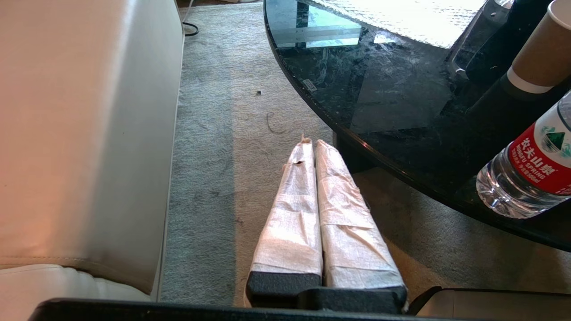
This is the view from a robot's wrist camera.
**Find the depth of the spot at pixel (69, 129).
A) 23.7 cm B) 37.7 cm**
B

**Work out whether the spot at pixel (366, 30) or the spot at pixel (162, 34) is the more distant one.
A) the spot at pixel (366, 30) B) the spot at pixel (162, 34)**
B

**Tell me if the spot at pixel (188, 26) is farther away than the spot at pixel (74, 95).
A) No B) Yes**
B

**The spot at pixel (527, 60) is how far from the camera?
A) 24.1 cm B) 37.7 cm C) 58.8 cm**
B

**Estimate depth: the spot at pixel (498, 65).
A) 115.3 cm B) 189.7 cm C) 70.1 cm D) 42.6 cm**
D

